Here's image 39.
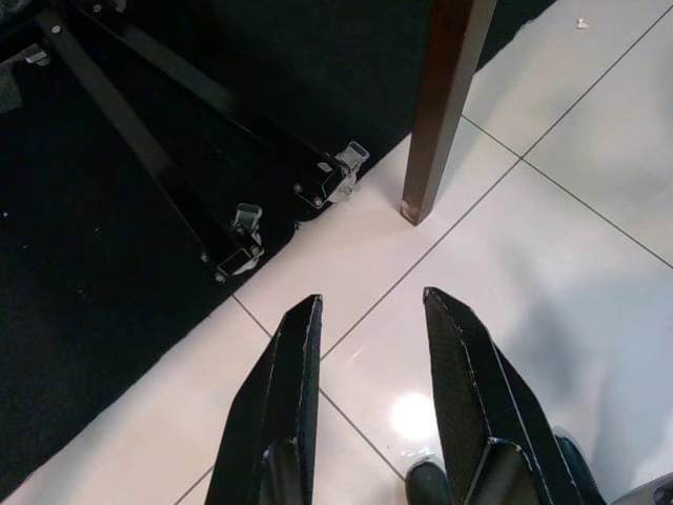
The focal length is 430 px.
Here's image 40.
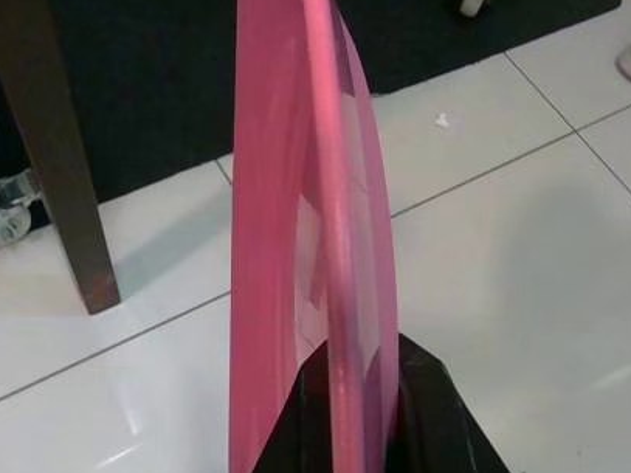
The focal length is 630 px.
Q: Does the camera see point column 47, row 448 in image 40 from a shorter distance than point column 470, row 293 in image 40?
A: Yes
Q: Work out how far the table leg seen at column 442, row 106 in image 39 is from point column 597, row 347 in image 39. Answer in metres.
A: 0.483
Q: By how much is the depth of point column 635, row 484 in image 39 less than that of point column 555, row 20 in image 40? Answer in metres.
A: 0.518
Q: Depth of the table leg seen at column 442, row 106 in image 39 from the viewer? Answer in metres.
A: 0.464
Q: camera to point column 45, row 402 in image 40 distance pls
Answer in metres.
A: 0.669
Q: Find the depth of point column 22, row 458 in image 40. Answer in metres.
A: 0.637
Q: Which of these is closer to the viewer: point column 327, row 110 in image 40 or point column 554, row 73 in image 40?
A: point column 327, row 110 in image 40
